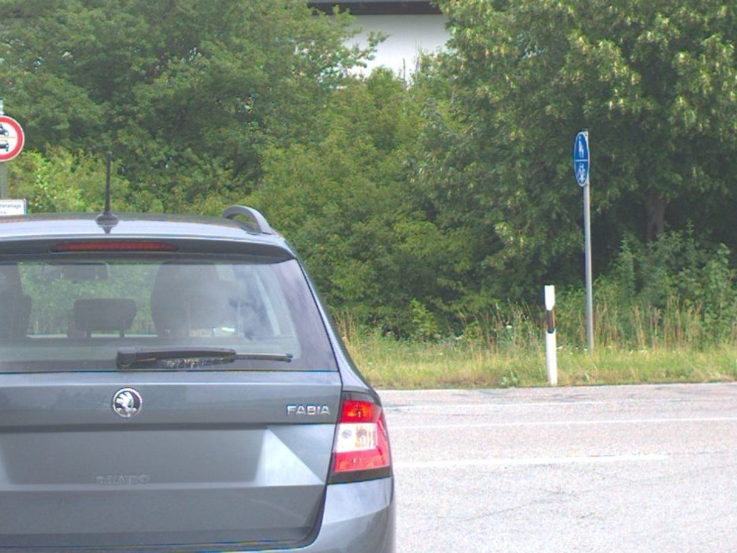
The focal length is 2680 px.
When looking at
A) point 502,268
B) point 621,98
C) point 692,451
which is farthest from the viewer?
point 502,268

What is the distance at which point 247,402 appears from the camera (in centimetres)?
708

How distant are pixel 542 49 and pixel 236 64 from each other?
17.6 feet

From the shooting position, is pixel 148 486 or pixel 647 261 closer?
pixel 148 486

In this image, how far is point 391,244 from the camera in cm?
3829

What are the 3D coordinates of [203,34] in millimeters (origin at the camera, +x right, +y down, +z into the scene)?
(-2595, -3779, 42007)

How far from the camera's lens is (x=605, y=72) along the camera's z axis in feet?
113

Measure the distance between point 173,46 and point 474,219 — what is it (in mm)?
6119

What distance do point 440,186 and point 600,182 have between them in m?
9.44

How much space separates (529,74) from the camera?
34971 millimetres

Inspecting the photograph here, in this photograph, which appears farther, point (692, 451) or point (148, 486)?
point (692, 451)

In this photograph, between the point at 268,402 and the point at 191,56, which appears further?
the point at 191,56

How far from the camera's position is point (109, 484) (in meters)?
7.04

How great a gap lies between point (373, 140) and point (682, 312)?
8.18 meters

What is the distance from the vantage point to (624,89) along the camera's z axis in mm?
34530

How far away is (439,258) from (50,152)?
6.32 m

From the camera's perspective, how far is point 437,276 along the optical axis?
3760 centimetres

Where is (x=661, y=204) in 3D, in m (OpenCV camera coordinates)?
(4.49, -1.10, 41.10)

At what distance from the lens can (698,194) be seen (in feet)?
118

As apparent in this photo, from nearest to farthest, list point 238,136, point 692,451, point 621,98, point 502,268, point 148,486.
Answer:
point 148,486, point 692,451, point 621,98, point 502,268, point 238,136

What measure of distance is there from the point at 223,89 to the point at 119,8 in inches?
82.6

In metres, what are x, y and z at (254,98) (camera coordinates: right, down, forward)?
(-1.76, -2.74, 41.41)

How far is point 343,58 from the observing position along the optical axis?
4377 cm
